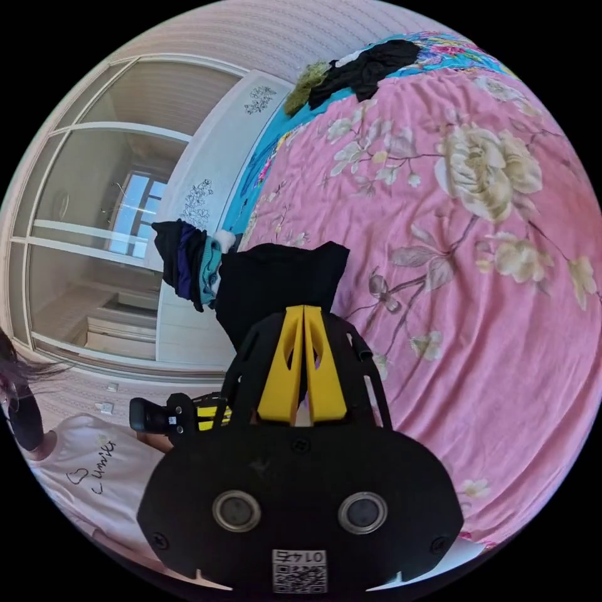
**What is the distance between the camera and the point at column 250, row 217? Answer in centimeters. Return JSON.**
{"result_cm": 72.5}

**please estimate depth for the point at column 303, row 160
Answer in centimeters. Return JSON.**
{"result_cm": 42.4}

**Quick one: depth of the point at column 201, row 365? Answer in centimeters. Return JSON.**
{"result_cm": 150.8}

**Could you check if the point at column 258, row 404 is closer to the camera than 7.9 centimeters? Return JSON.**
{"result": true}

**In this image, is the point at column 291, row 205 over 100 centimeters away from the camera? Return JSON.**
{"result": false}

